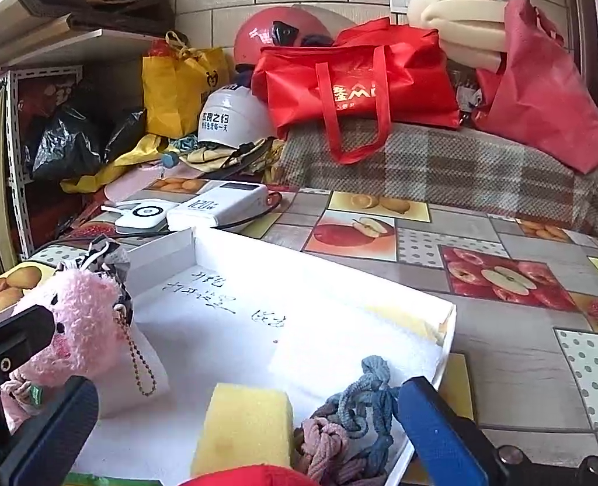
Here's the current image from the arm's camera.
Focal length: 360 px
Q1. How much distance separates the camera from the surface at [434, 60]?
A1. 62cm

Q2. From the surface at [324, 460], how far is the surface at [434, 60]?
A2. 72cm

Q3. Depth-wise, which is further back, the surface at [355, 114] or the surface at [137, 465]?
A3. The surface at [355, 114]

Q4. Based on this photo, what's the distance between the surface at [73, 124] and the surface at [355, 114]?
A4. 74cm

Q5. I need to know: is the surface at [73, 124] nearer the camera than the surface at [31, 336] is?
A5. No

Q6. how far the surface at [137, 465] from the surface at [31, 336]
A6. 9cm

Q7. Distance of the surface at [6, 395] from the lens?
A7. 12cm

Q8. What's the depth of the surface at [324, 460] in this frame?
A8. 13cm

